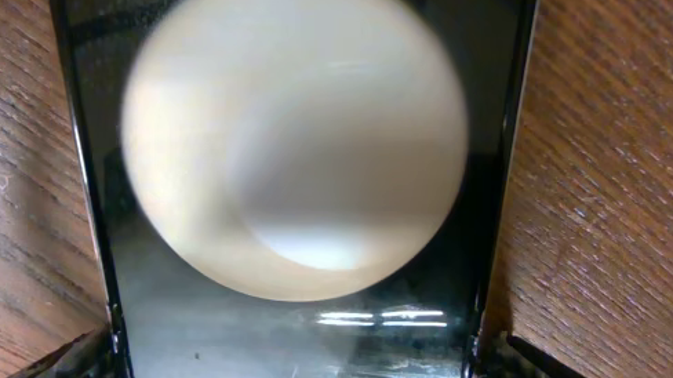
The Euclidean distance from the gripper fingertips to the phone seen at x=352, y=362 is 1.0 centimetres.
